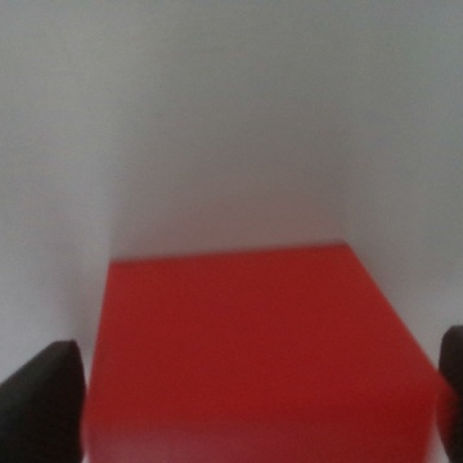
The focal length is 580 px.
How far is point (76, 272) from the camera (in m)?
0.127
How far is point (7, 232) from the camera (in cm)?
12.1
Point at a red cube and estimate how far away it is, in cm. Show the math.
Pixel: (255, 354)
Edges: (95, 353), (422, 353)
Apparent size = 422 - 95 = 327 px
Actual size: about 5.8 cm
Depth = focal length * actual size / apparent size = 580 * 5.8 / 327 = 10.3 cm
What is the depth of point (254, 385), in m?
0.094
